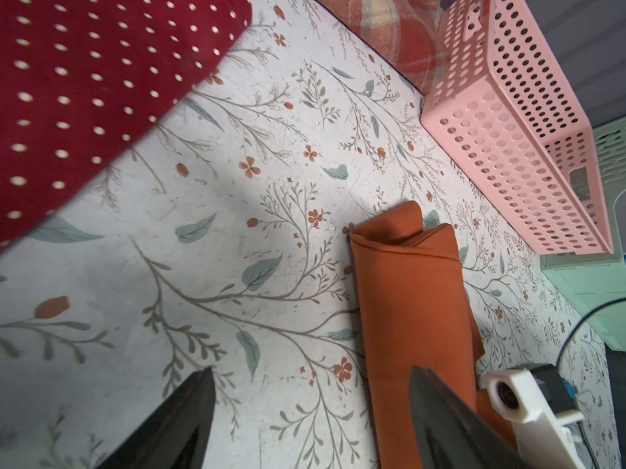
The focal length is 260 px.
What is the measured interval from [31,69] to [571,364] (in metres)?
0.663

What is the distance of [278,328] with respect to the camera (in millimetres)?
165

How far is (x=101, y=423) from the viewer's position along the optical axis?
112mm

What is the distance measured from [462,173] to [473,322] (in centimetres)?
17.6

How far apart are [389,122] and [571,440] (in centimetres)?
28.6

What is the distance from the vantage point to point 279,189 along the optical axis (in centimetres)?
18.7

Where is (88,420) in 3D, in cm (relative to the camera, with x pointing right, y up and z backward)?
(-9.6, -7.5, -11.0)

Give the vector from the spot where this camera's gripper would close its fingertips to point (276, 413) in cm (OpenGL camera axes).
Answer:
(-2.0, -4.8, -5.9)

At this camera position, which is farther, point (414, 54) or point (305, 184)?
point (414, 54)

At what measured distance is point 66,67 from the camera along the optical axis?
0.116 metres

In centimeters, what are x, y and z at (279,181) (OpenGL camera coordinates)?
(-2.4, 3.6, -18.8)

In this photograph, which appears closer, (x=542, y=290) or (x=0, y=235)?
(x=0, y=235)

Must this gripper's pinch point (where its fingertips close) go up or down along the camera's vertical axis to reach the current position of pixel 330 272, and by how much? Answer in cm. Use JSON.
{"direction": "up", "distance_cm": 2.4}

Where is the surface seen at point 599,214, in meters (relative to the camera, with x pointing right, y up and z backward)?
(0.422, 0.028, -0.396)

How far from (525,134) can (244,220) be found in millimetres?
298

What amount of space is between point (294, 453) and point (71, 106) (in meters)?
0.203

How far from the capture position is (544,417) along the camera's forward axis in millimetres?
199

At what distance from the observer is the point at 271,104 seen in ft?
0.650

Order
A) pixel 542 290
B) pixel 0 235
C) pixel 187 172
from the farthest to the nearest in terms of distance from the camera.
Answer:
pixel 542 290
pixel 187 172
pixel 0 235

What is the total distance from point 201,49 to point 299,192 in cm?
10.3

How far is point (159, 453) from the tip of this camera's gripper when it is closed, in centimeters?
4.8

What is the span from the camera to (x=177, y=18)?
0.513 ft

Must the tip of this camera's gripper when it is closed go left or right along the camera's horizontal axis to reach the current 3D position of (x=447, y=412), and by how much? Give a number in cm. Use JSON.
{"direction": "right", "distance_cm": 3.9}

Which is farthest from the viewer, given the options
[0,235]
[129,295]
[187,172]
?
[187,172]

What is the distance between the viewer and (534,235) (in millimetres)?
396

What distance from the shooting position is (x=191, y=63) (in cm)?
15.3

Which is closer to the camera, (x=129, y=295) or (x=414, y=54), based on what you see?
(x=129, y=295)
